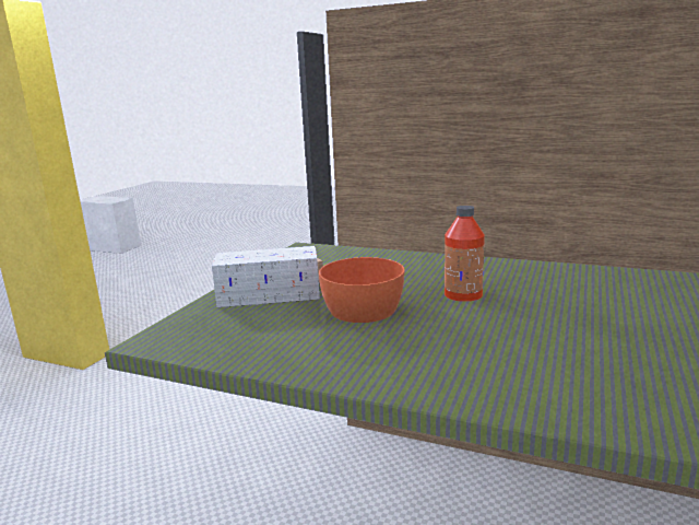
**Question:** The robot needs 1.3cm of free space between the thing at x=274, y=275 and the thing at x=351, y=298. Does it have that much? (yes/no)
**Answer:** yes

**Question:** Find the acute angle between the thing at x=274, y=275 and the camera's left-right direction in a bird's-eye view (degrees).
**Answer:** 6°

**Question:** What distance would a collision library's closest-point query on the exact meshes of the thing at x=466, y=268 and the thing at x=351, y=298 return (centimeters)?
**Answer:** 8.3cm

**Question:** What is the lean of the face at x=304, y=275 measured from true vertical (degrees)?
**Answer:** 0°

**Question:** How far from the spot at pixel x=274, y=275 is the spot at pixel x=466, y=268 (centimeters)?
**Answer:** 33.5cm

